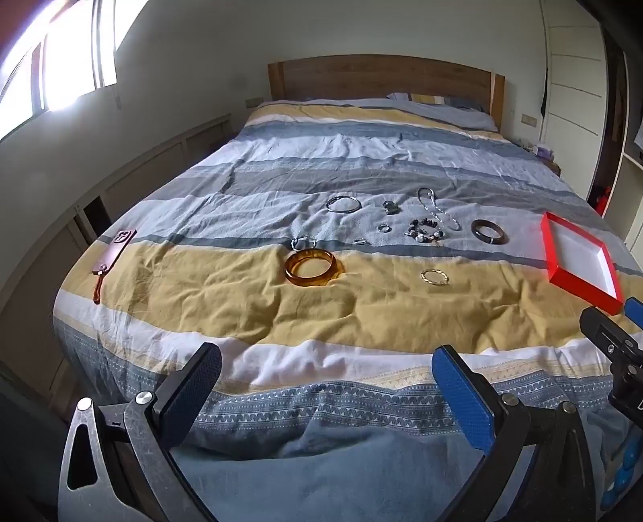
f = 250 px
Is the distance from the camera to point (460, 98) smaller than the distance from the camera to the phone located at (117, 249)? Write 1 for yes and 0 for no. 0
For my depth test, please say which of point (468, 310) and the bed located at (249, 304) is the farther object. The bed located at (249, 304) is the farther one.
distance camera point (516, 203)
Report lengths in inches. Its depth is about 19.2 in.
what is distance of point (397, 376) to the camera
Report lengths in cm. Point (397, 376) sits about 22.2 cm away.
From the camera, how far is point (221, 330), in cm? The depth is 29.3 cm.
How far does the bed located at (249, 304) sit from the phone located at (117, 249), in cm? Approximately 45.8 cm.
